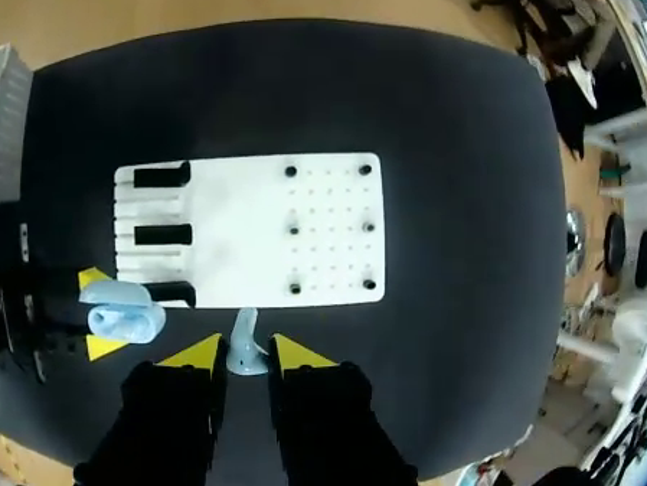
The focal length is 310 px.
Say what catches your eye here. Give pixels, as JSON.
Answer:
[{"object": "earbud", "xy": [244, 351]}]

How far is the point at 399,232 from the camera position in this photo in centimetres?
34.0

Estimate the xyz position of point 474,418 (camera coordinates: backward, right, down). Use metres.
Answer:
(-0.380, 0.253, 0.272)

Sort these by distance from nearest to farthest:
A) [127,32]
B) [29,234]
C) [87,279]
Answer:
[87,279], [29,234], [127,32]

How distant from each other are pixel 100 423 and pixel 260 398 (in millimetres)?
241

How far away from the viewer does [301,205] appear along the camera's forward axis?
0.315 metres

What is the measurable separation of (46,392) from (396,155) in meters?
0.585

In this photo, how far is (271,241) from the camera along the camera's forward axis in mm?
311

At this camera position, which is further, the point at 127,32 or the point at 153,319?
the point at 127,32

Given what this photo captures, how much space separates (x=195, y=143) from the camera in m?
0.298

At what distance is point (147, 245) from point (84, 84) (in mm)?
246

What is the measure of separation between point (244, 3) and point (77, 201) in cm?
123.0

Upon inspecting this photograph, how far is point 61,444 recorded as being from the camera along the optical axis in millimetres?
271

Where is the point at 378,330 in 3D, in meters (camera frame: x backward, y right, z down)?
(-0.341, 0.066, 0.101)

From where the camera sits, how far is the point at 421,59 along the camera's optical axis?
340mm

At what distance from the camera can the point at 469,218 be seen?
356 mm

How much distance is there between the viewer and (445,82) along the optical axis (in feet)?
1.135

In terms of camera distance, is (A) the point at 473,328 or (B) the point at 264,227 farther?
(A) the point at 473,328
